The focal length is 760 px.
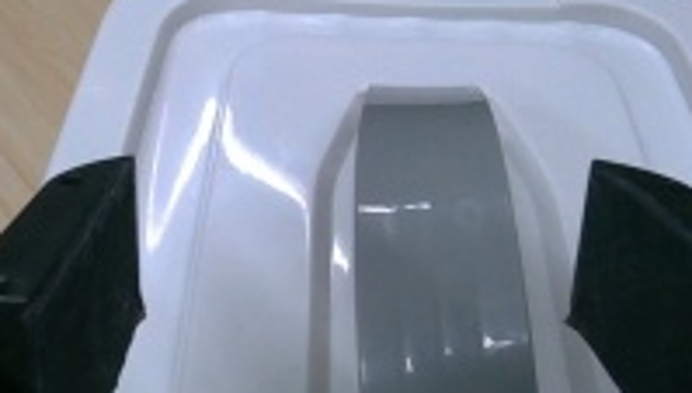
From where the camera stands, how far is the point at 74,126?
170 millimetres

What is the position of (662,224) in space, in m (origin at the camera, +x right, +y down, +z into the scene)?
(0.035, 0.003, 0.086)

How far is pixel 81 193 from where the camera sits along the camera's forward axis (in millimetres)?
85

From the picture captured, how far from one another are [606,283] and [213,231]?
95mm

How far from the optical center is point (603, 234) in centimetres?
9.8

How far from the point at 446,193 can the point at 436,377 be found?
30 millimetres

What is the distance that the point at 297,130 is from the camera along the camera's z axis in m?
0.187

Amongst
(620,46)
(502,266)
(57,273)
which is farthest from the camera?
(620,46)

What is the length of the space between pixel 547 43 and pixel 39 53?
0.865 ft

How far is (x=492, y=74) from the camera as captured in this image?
0.205 meters

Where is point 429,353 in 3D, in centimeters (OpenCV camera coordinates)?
(1.2, 2.2, 11.2)

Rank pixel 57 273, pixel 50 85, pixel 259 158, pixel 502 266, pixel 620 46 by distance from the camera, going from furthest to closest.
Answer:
pixel 50 85 → pixel 620 46 → pixel 259 158 → pixel 502 266 → pixel 57 273

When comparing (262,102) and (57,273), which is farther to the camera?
(262,102)

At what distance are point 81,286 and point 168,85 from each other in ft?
0.393

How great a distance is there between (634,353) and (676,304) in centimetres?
1.1

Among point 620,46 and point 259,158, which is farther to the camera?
point 620,46

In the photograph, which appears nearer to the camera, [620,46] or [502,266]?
[502,266]

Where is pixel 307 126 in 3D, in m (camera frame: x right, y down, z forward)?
(-0.010, -0.017, 0.188)

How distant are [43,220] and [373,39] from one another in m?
0.141

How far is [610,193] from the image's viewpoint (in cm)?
9.6

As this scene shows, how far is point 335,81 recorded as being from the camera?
197 mm

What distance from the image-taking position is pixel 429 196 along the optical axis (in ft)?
0.406

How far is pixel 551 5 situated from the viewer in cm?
21.1
